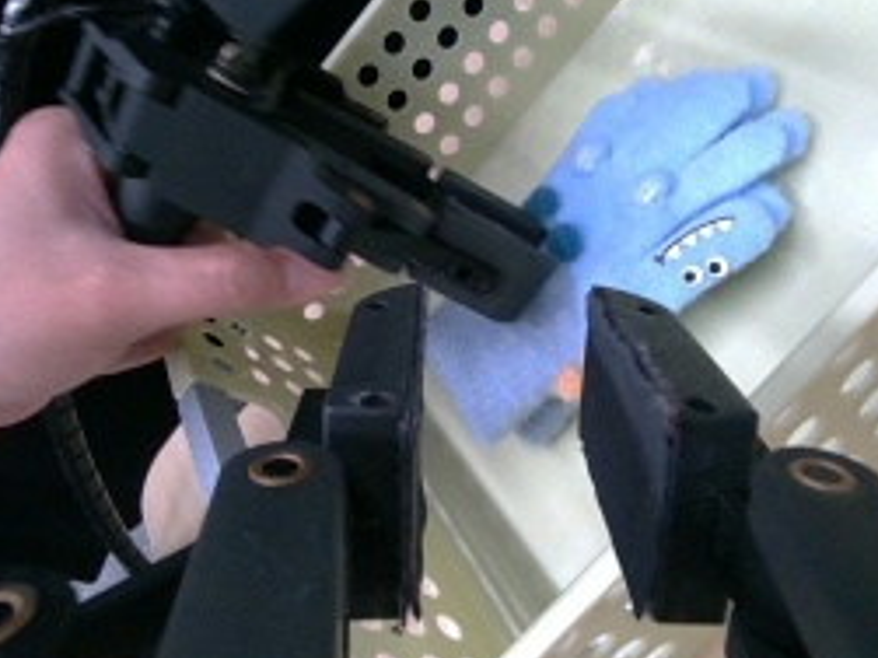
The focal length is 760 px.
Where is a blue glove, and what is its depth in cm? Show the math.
Pixel: (659, 204)
Edge pixels: (444, 386), (775, 95)
Span in pixels = sqrt((775 - 444)^2 + (386 - 95)^2) = 441 px
True span: about 14.0 cm
Distance = focal length * true span / span in pixels = 760 * 14.0 / 441 = 24.1 cm
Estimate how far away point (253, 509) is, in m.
0.062
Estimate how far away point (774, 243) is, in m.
0.223
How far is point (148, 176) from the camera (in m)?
0.187
